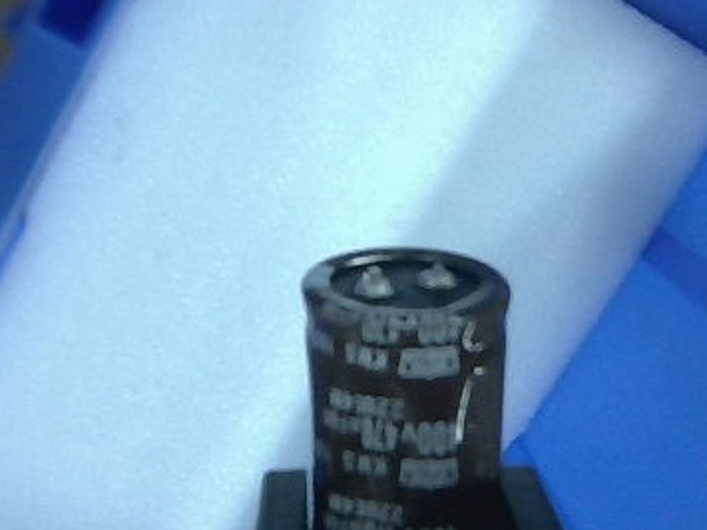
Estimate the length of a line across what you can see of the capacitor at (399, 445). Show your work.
True size ≈ 2.8 cm
Edge pixels: (312, 446), (500, 444)
Size in the image = √((500 − 312)² + (446 − 444)²) = 188 px
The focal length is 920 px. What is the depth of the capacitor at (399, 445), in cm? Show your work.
Depth = focal length × true size ÷ size in the image = 920 × 2.8 ÷ 188 = 13.7 cm
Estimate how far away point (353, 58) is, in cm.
29.0
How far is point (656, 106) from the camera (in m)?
0.311
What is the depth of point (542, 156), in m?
0.309
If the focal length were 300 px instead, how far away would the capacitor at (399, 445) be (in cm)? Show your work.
Depth = focal length × true size ÷ size in the image = 300 × 2.8 ÷ 188 = 4.5 cm
